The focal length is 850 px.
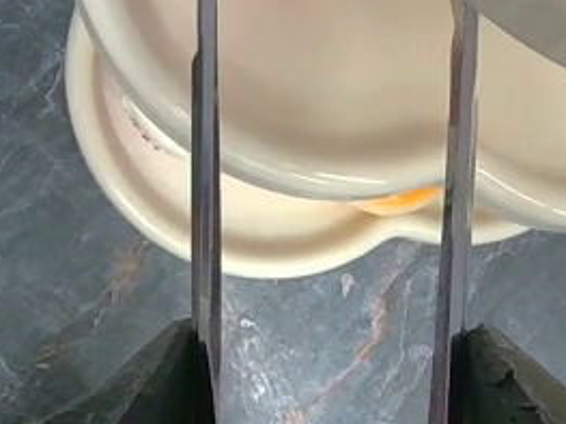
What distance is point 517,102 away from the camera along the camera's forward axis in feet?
0.78

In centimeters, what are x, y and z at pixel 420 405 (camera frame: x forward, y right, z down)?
(38.6, 6.4, 9.0)

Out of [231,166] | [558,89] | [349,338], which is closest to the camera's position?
[231,166]

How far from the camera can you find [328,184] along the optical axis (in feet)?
0.72

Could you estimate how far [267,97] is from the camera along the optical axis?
0.22 metres

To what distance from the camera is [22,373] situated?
349mm

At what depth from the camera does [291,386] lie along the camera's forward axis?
37.3 centimetres

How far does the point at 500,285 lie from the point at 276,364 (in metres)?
0.11

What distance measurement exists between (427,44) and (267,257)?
0.14 metres

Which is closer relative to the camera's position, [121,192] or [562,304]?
[121,192]

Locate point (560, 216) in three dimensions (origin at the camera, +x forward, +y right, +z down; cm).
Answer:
(23.0, 7.8, 0.1)

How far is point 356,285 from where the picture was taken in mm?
378

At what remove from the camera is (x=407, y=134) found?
22.7 cm

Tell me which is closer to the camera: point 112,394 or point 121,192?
point 112,394

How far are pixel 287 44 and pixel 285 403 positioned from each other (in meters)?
0.19

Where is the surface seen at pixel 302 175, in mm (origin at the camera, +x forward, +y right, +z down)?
(217, 5, -9)

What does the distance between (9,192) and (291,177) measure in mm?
171

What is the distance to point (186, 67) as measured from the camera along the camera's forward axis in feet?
0.71

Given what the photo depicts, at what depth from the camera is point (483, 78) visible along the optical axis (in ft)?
0.78

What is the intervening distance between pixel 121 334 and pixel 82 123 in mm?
89

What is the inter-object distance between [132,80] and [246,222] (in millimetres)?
155

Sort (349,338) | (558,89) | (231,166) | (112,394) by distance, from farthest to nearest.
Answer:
(349,338) → (558,89) → (231,166) → (112,394)

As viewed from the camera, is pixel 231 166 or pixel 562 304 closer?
pixel 231 166
